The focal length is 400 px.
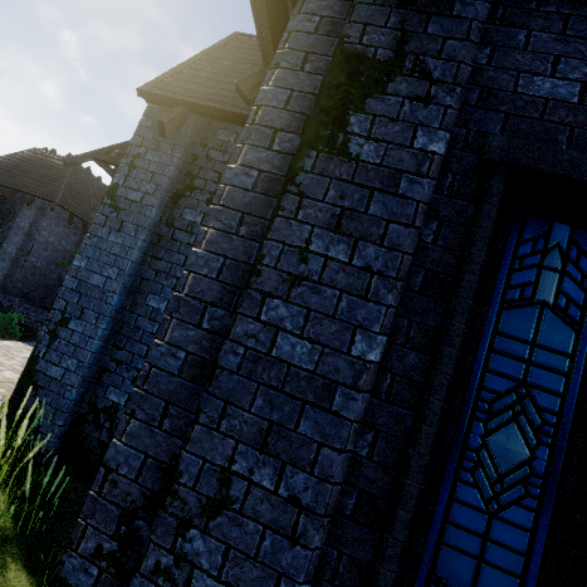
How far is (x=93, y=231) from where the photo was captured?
6223mm

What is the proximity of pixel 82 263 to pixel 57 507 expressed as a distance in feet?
11.1

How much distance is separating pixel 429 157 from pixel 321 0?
71.8 inches

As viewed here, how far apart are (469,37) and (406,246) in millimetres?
1674

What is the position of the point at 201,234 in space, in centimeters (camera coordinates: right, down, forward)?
(-73, -47, 308)

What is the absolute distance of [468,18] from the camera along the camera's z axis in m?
2.98

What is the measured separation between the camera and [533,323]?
2867 mm

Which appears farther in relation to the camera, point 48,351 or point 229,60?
point 229,60

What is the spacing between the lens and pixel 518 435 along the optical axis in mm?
2750

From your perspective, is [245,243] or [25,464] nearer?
[245,243]

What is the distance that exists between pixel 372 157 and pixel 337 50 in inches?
38.2

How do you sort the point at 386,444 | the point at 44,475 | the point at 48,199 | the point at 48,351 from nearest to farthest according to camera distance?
the point at 386,444
the point at 44,475
the point at 48,351
the point at 48,199

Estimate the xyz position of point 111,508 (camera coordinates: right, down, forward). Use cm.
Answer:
(-125, 146, 273)

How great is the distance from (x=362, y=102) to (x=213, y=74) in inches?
207

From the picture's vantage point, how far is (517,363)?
2829mm

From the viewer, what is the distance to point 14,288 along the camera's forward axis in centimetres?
1960

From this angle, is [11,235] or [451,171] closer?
[451,171]

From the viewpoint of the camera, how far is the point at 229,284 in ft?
9.70

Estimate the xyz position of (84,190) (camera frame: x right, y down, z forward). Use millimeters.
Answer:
(-12577, -6213, 22874)

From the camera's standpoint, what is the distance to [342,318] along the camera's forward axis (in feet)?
8.68

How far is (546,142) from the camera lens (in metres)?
2.98

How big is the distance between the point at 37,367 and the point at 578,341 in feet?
21.6

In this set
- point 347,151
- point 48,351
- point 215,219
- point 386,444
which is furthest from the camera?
point 48,351
